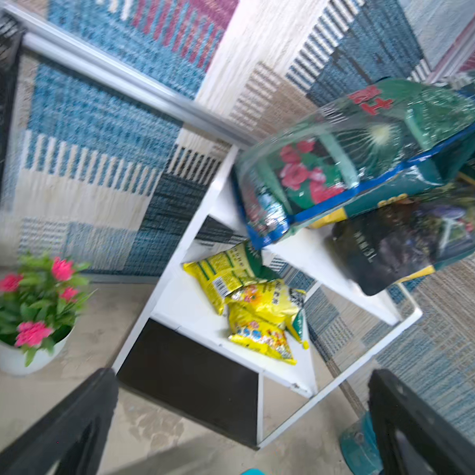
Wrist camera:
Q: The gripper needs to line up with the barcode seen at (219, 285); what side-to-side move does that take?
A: 4.1 cm left, more or less.
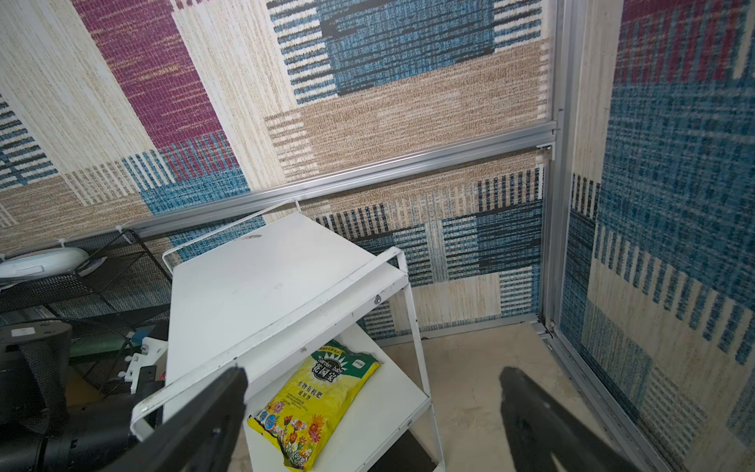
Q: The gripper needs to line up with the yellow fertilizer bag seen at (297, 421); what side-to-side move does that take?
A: 9.0 cm left, more or less.
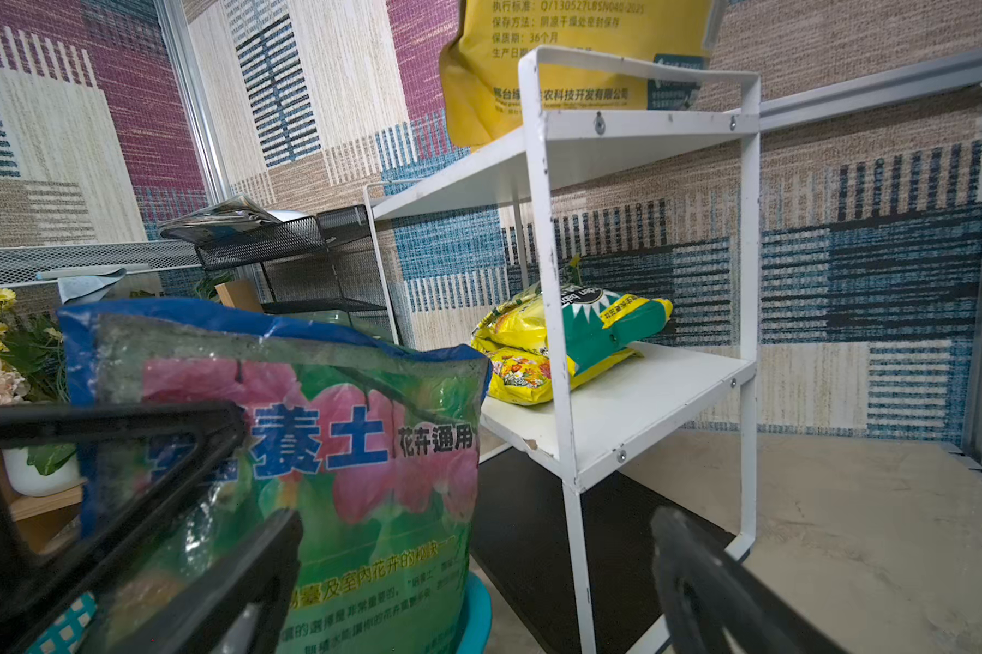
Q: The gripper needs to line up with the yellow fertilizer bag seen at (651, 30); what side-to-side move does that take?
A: 9.6 cm right, more or less.
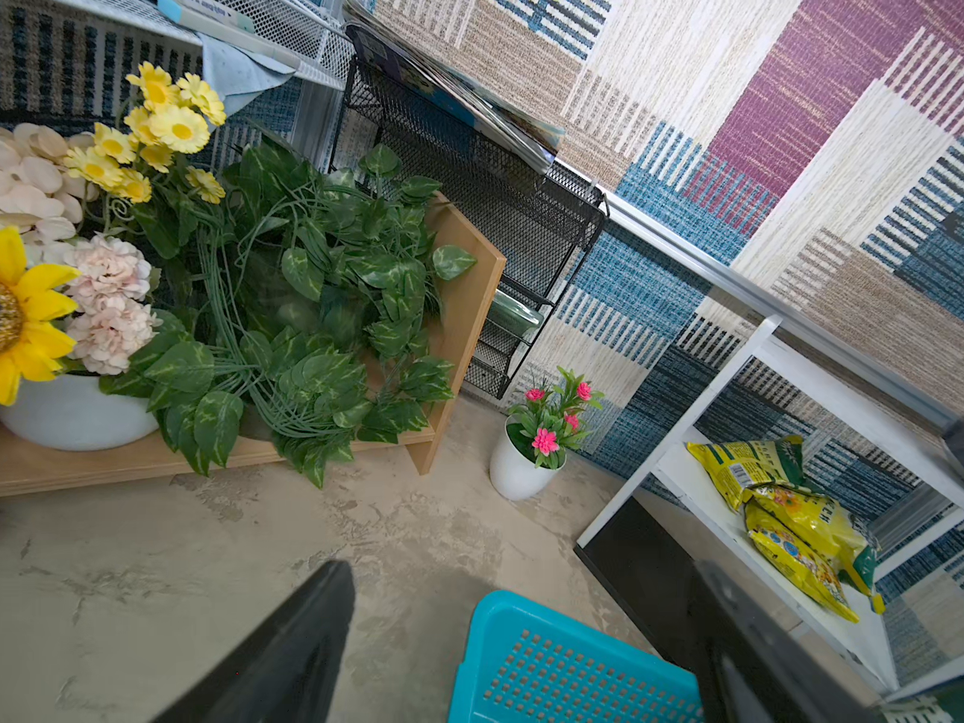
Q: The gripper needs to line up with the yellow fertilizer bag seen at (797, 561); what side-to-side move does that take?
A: 28.1 cm right, more or less.
